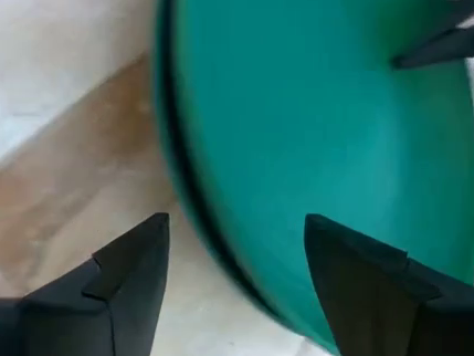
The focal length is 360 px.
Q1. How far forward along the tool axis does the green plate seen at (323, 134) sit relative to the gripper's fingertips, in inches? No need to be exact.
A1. 4

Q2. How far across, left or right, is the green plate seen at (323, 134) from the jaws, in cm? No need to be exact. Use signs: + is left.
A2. -6

